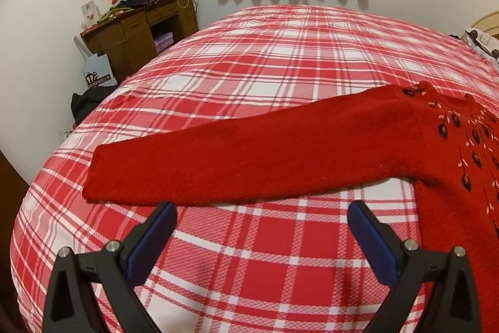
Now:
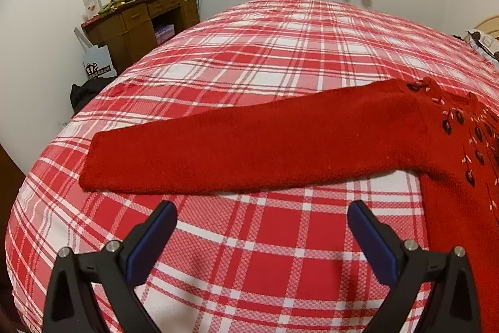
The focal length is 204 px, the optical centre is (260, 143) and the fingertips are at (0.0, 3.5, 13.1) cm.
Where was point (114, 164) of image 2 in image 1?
[116, 176]
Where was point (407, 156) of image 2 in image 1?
[400, 163]
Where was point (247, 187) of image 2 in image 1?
[243, 198]
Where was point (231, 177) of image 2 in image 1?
[228, 188]
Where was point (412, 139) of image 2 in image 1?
[406, 146]
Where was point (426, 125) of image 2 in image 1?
[421, 131]
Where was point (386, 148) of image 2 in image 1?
[380, 156]
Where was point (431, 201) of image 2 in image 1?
[426, 207]
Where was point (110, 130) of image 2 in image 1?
[111, 143]
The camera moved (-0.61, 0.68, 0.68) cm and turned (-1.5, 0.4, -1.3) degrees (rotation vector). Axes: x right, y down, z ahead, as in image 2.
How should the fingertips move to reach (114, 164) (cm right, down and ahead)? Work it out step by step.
In image 1: (116, 176)
Lens distortion: too large to triangulate
Estimated depth ≈ 19.1 cm
Right of the camera ≈ -16.9 cm
Down from the camera ≈ 2.5 cm
Offset = (right, down, depth) − fingertips = (-16.9, 2.5, 19.1) − (0.0, 3.5, 13.1) = (-16.9, -1.0, 6.0) cm
Between the fingers? no
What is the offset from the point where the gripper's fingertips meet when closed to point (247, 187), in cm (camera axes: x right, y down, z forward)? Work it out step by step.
In image 1: (243, 198)
Lens distortion: small
Corrected for the turn = (243, 198) rotated by (1.5, -0.4, 1.3) degrees = (241, 192)
Disparity in x = 241 − 247 = -6 px, too small to triangulate
Estimated depth ≈ 17.8 cm
Right of the camera = (x − centre x) × depth / focal length = (247 − 260) × 17.8 / 204 = -1.1 cm
Down from the camera = (y − centre y) × depth / focal length = (187 − 143) × 17.8 / 204 = 3.8 cm
Offset = (right, down, depth) − fingertips = (-1.1, 3.8, 17.8) − (0.0, 3.5, 13.1) = (-1.1, 0.3, 4.7) cm
Between the fingers? no
